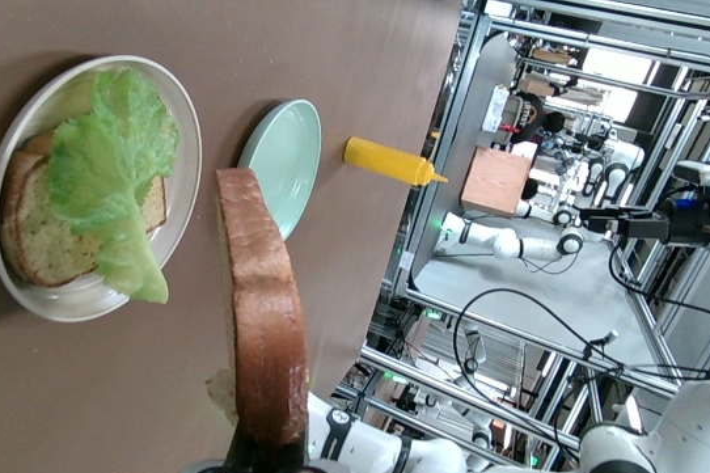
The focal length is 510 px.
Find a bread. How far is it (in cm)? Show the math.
Position in the image: (266, 313)
Opposite edges: (228, 310), (298, 304)
Span in pixels = √((298 - 228)² + (310 - 304)²) = 70 px
True span ≈ 1.9 cm
Distance from the camera = focal length × true span / span in pixels = 510 × 1.9 / 70 = 13.8 cm
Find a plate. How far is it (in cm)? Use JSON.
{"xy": [85, 299], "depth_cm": 39.8}
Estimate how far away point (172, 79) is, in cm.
38.9
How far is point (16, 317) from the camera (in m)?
0.365
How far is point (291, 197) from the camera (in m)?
0.712
